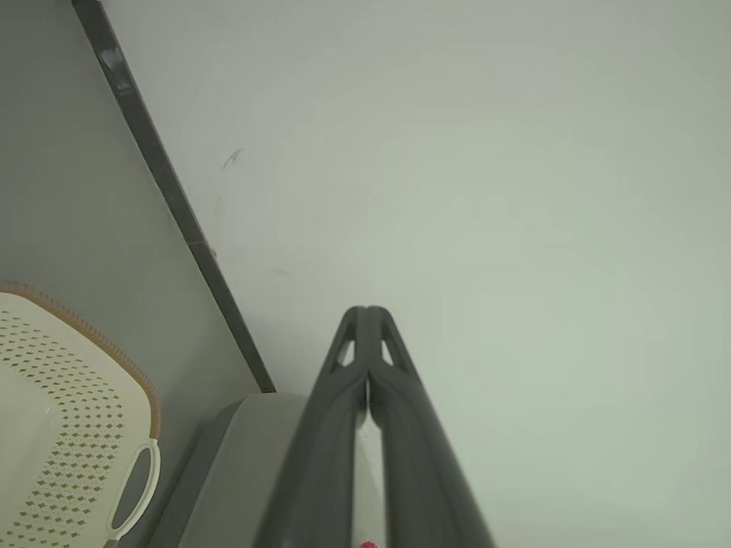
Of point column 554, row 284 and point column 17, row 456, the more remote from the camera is point column 554, row 284.
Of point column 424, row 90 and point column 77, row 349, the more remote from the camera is point column 424, row 90.
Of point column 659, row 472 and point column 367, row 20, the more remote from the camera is point column 659, row 472.
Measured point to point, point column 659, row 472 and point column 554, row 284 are 77cm apart.
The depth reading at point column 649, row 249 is 73cm.
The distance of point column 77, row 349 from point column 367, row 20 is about 64cm.
